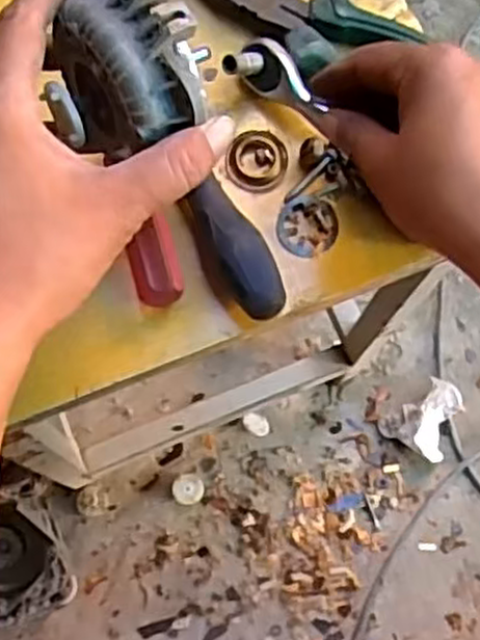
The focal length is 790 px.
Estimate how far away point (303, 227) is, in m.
0.415
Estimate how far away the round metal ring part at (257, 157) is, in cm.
42.5
